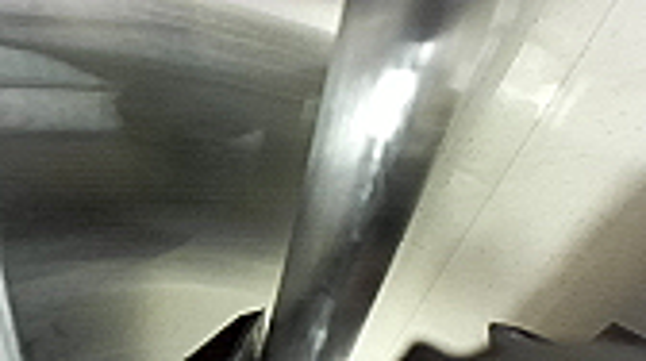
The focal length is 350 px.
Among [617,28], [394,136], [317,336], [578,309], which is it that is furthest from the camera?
[578,309]

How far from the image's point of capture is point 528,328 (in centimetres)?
81.3

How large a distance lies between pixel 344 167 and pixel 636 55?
0.833m

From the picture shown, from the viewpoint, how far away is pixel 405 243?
2.704 ft

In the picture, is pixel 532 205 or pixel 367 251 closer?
pixel 367 251

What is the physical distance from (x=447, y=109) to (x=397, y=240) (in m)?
0.037

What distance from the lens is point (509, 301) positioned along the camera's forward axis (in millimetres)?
802

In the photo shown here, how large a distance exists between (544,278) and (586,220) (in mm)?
153

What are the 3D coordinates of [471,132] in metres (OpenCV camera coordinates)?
(0.314, -0.101, 0.733)

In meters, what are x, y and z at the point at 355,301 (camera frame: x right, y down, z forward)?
(0.010, 0.035, 0.100)

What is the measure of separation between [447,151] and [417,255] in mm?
257

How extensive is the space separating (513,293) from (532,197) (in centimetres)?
23.3

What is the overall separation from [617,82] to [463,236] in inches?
16.33

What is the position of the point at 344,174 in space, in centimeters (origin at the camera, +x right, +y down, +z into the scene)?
(0.5, -0.1, 8.3)

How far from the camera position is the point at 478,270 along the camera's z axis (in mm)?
798

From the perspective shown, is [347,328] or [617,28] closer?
[347,328]

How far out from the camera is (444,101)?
79mm

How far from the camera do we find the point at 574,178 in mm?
698

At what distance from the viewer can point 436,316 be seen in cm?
86.6

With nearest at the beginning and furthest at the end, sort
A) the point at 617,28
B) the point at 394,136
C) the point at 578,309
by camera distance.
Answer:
the point at 394,136 → the point at 617,28 → the point at 578,309

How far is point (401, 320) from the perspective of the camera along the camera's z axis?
2.938 ft

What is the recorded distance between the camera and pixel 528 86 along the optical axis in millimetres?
700

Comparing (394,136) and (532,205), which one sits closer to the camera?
(394,136)
